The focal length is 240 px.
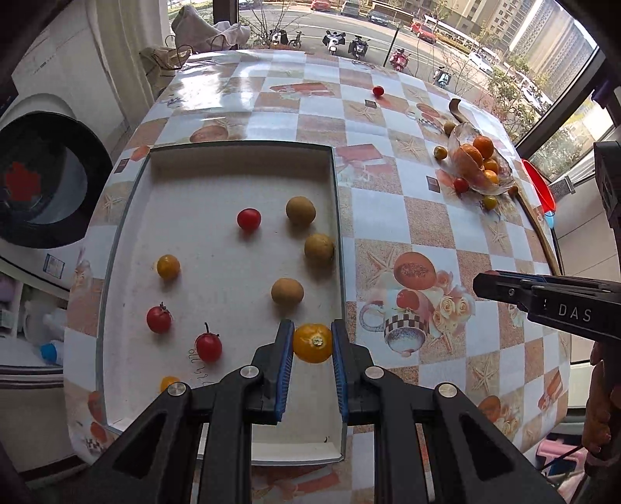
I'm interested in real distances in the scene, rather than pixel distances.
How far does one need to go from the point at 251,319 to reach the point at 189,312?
56mm

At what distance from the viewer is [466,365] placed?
8.07 inches

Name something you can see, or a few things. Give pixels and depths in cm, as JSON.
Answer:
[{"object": "white tray", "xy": [217, 182], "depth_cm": 23.0}, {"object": "yellow tomato", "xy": [313, 342], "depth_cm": 10.9}]

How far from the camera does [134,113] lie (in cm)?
68.4

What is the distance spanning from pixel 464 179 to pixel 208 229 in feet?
1.076

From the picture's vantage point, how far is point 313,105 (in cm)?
29.7

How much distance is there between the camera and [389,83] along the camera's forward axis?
0.355m

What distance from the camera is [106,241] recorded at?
194 millimetres

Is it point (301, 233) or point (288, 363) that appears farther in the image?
point (301, 233)

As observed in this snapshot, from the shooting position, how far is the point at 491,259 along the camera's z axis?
0.254m

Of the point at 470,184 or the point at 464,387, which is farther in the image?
the point at 470,184

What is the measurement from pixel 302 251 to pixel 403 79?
452 mm

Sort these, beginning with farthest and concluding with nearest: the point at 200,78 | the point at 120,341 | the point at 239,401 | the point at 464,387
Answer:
the point at 200,78 > the point at 464,387 > the point at 120,341 > the point at 239,401

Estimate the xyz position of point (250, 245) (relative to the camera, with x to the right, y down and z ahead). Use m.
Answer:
(-0.057, -0.018, 0.212)

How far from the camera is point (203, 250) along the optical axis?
0.204m

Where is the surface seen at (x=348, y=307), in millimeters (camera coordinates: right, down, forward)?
(32, 38, 211)

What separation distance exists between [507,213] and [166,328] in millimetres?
483

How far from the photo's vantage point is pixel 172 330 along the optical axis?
177 millimetres
